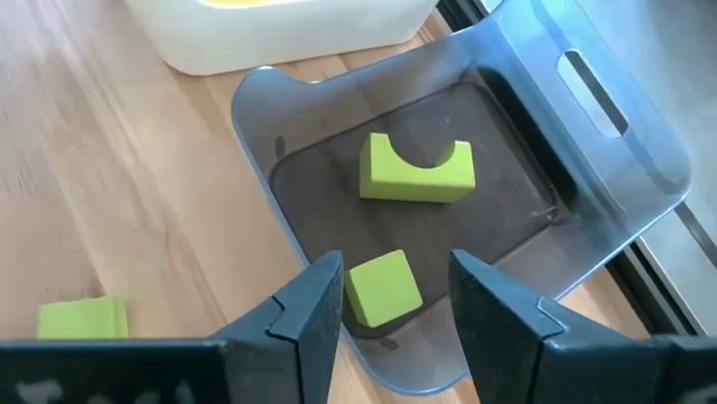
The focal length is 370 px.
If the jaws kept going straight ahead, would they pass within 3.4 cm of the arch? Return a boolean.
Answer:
true
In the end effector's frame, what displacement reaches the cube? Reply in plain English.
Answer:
Should be 0.1 cm to the left, 4.7 cm down and 5.8 cm forward.
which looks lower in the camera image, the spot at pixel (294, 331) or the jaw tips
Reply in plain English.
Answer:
The spot at pixel (294, 331) is lower in the camera image.
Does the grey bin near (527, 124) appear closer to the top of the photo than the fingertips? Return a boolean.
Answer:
True.
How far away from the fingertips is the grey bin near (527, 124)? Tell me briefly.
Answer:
19.5 cm.
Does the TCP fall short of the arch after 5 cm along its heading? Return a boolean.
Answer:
true
